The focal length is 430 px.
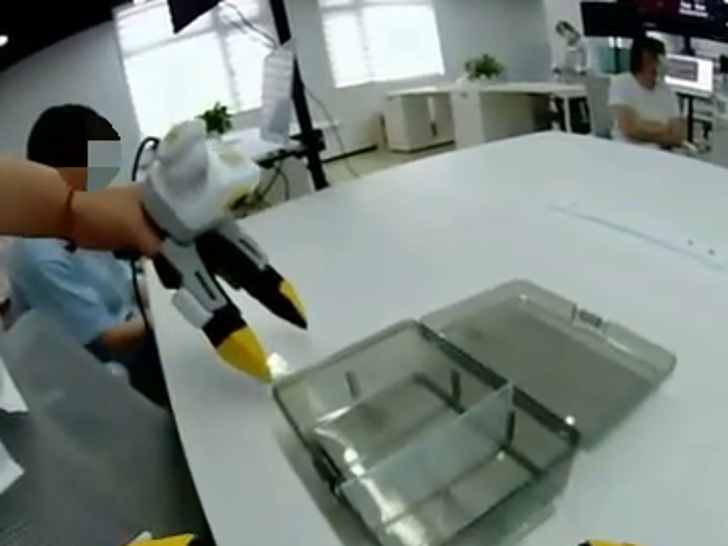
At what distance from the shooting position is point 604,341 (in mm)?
280

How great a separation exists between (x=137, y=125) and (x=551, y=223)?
4853mm

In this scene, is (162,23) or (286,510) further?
(162,23)

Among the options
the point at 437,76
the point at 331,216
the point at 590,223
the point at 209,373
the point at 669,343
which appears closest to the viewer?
the point at 669,343

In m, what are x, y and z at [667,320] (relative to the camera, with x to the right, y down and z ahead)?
(0.271, 0.031, 0.317)

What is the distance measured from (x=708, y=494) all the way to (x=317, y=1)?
18.360 feet

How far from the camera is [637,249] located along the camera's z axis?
0.447m

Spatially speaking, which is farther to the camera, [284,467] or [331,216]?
[331,216]

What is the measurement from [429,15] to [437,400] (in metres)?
5.928

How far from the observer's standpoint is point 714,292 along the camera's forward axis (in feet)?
1.111

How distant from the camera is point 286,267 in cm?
56.7

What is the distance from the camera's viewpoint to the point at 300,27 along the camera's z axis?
453.2 cm

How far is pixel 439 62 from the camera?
5221 millimetres

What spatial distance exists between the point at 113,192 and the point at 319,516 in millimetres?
284

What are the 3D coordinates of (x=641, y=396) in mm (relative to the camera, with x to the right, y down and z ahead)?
(167, 68, 214)

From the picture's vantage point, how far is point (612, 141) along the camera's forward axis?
1030mm

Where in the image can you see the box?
(427, 439)

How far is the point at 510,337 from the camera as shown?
303 mm
